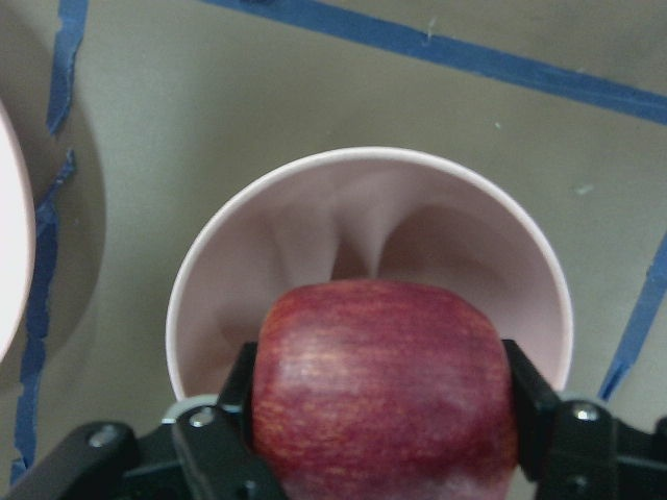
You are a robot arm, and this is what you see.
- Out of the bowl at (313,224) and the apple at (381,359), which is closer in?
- The apple is closer.
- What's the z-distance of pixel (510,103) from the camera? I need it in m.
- Approximately 0.179 m.
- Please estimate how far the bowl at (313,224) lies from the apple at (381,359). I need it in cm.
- Roughly 8.1 cm.
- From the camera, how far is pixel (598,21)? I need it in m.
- Close to 0.172 m.
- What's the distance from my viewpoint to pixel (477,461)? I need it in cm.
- It's 11.7 cm away.
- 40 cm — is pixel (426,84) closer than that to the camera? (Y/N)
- Y
